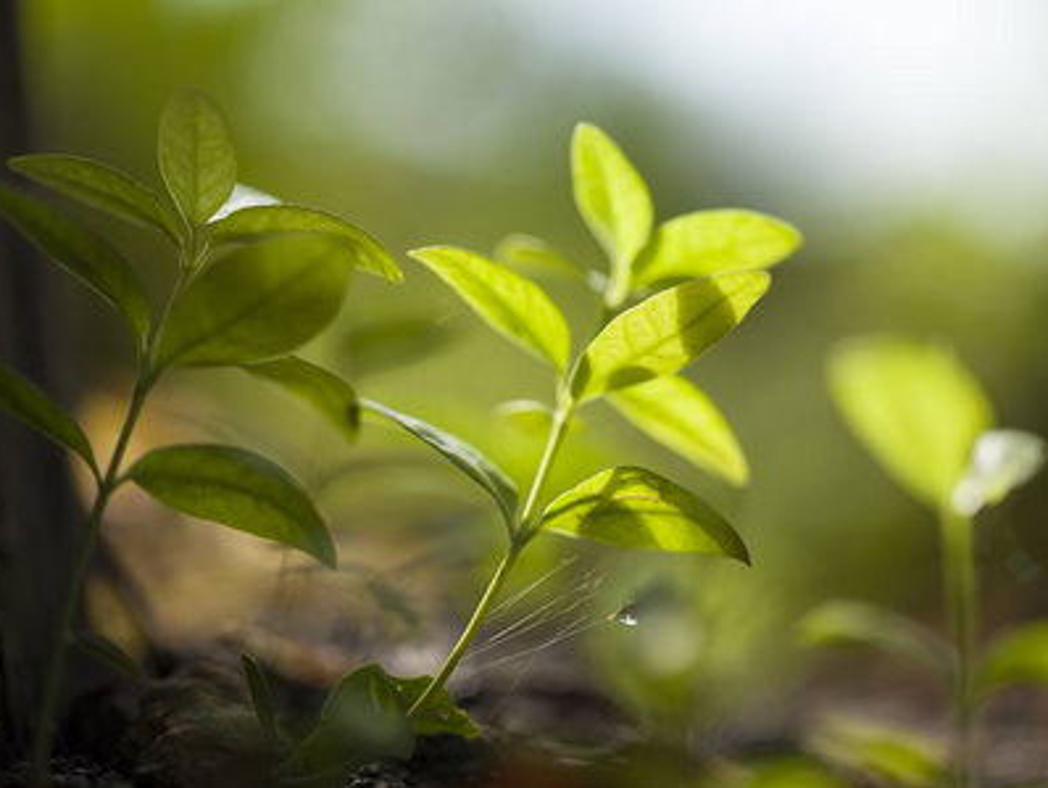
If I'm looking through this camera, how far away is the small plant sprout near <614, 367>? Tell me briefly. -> 28.7 centimeters, roughly.
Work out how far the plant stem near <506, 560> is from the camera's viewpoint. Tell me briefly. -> 28.1 centimeters or so.
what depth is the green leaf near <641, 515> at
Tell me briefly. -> Roughly 28.3 centimeters.
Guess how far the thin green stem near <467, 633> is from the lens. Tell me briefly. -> 27.1 centimeters.
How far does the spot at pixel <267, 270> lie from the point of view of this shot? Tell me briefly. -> 24.7 centimeters from the camera.
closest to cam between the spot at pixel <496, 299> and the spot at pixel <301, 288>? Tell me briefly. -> The nearer one is the spot at pixel <301, 288>.
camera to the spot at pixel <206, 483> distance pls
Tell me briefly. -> It's 26.9 centimeters away.
